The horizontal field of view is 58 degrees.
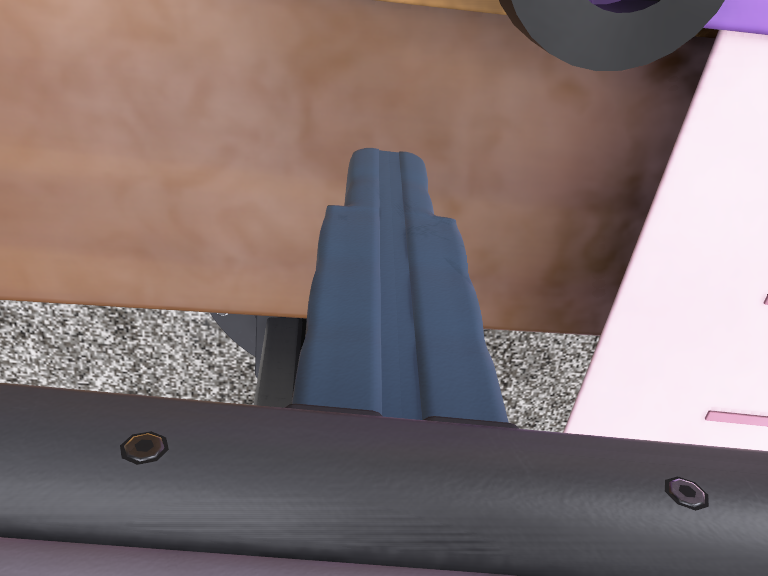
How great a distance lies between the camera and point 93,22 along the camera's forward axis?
0.285 meters

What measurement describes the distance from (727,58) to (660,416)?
6.00 inches

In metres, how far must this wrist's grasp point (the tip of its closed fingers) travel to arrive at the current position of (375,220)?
0.054

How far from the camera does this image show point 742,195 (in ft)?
0.829

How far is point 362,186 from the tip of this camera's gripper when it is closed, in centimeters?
3.5

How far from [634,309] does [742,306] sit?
44mm

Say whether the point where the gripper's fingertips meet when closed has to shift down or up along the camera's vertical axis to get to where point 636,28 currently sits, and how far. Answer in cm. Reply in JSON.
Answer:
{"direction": "up", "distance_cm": 4.5}

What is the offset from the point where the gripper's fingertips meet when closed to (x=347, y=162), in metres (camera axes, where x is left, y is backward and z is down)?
(0.017, -0.115, -0.029)

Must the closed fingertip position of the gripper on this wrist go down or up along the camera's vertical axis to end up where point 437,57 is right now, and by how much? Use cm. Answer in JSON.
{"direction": "up", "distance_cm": 7.1}

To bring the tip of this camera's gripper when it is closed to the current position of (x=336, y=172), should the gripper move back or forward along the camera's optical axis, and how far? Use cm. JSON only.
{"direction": "forward", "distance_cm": 11.7}

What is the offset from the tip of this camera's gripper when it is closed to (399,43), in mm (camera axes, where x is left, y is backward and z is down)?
(-7, -91, -76)

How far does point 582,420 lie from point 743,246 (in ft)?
0.319

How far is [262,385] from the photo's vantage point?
90.2 cm

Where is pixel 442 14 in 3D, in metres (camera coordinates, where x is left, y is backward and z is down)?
(-0.025, -0.293, -0.116)

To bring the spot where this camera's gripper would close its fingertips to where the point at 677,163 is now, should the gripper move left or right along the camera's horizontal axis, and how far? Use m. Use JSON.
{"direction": "right", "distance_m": 0.104}

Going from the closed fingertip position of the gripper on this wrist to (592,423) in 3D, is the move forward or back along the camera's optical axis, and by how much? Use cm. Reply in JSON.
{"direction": "forward", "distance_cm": 9.6}

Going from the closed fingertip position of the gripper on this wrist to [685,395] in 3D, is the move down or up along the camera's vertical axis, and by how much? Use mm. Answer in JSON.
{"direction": "down", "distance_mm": 76}

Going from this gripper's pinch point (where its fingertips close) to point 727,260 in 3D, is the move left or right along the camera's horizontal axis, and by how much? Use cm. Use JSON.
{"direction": "right", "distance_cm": 13.2}

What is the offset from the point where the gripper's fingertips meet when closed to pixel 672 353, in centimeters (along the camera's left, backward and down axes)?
(-12.0, -8.0, 5.7)

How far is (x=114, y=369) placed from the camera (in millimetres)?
1263
